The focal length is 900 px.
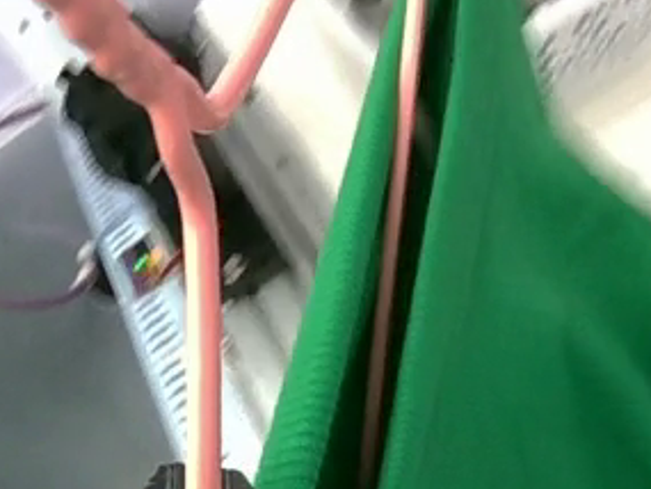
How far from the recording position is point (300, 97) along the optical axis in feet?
2.305

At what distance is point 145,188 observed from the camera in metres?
0.602

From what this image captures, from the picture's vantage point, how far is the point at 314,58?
724 millimetres

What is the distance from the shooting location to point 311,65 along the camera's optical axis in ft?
2.367

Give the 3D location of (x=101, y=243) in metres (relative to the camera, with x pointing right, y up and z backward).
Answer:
(-0.175, 0.001, -0.688)

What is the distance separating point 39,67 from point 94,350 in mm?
198

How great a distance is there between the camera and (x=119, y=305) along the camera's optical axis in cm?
63.8

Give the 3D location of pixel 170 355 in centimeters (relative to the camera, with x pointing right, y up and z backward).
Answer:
(-10.3, -7.3, -58.2)

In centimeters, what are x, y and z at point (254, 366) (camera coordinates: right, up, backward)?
(-4.4, -7.6, -55.2)

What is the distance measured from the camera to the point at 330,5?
0.560 metres

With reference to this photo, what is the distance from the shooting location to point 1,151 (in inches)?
32.99

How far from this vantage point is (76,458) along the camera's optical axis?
0.563m

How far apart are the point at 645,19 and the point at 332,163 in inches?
8.42

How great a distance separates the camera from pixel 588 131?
56.4 centimetres
